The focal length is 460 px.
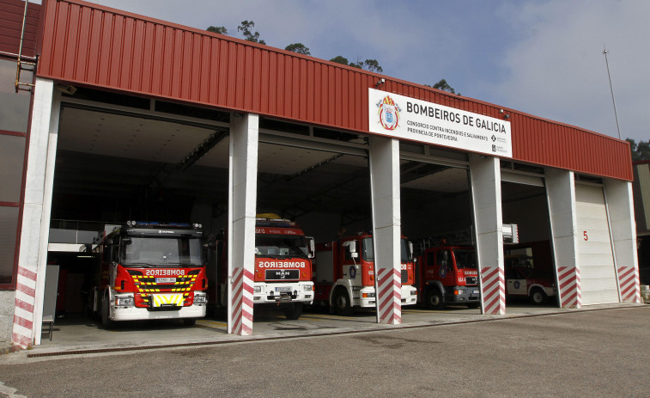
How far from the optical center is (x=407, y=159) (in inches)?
532

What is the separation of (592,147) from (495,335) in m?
11.5

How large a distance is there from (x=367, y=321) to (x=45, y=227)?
25.5 feet

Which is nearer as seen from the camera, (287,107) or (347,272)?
(287,107)

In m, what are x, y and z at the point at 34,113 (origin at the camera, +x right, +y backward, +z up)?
(-5.15, -8.23, 1.51)

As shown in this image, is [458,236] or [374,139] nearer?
[374,139]

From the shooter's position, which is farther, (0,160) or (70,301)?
(70,301)

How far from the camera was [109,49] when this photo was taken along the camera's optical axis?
898cm

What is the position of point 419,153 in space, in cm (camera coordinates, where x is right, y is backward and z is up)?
(281, -1376, 135)

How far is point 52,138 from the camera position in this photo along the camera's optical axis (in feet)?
28.3

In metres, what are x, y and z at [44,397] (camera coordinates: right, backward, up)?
(-2.89, -4.77, -2.04)

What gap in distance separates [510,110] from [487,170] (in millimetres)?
2337

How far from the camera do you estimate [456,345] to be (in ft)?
26.3

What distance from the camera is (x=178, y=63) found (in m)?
9.59

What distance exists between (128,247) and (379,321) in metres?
6.25

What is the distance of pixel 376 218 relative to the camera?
12.2 metres

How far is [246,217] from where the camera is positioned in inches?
382

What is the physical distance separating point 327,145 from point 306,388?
26.3ft

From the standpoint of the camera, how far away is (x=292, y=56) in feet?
36.3

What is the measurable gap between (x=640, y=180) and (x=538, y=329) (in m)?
18.6

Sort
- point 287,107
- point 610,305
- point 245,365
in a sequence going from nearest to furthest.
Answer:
point 245,365 < point 287,107 < point 610,305

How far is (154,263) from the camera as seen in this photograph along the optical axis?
1040 cm

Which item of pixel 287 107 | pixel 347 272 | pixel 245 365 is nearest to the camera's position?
pixel 245 365
